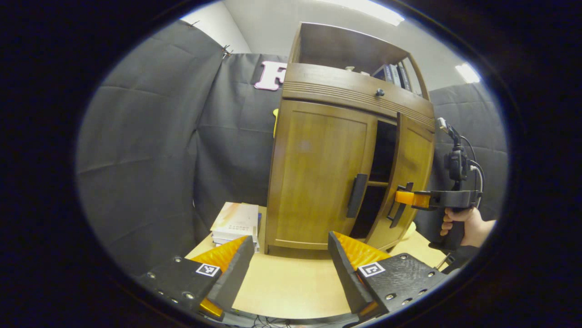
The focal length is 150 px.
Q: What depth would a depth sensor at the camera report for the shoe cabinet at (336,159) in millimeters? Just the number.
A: 177
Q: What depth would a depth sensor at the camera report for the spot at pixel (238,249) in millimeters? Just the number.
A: 99
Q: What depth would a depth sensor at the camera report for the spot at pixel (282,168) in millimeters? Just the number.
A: 183
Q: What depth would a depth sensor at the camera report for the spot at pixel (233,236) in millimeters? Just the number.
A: 189
